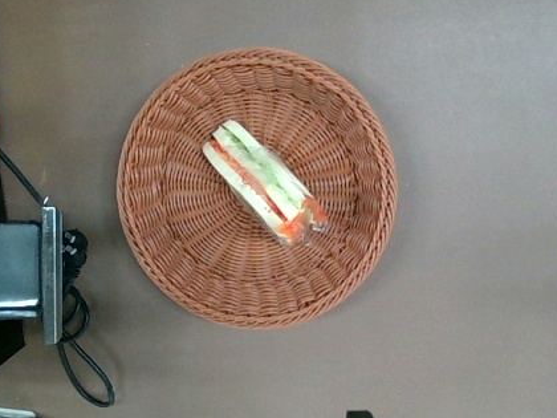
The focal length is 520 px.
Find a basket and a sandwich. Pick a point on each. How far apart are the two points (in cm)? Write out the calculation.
Basket: pixel (187, 246), depth ~ 59.4 cm
Sandwich: pixel (263, 179), depth ~ 48.6 cm
Gap in the image plane ~ 10.9 cm
Depth gap = 59.4 - 48.6 = 10.8 cm
Straight-line distance = sqrt(gap in the image plane**2 + depth gap**2) = sqrt(10.9**2 + 10.8**2) = 15.3 cm
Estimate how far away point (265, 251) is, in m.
0.594
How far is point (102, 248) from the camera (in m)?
0.617
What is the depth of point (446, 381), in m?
0.628
